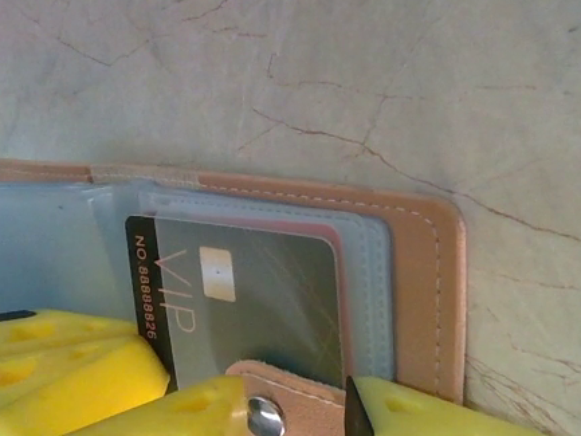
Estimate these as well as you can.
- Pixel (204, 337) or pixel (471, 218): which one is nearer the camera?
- Pixel (471, 218).
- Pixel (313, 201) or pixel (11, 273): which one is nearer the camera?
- Pixel (313, 201).
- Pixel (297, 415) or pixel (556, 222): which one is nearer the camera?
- Pixel (556, 222).
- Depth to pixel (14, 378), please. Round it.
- 11 centimeters.
